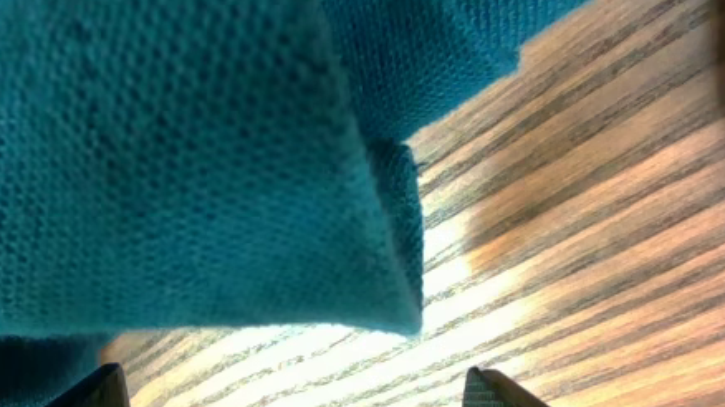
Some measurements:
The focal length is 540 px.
- What's the straight distance from point <62, 162> over to point <719, 290>?
A. 7.2 cm
B. 11.2 cm
- B
- How far does the camera sit from point <403, 20>?
A. 7.2 cm
B. 4.1 cm
- A
- camera to point <484, 305> distance pls
A. 5.6 cm
B. 2.8 cm
C. 11.4 cm
D. 23.0 cm
- C
